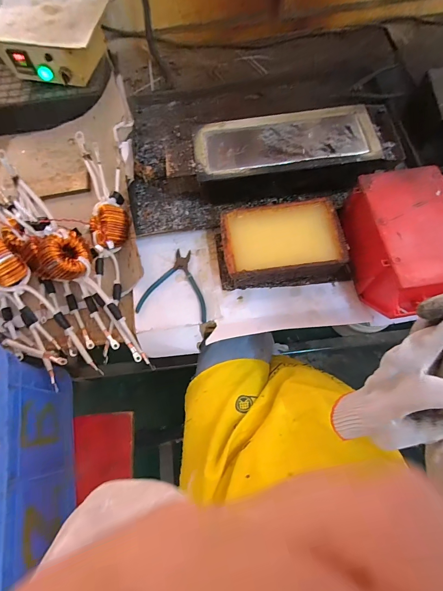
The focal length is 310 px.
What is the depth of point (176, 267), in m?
0.564
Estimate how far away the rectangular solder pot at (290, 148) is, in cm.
62.4
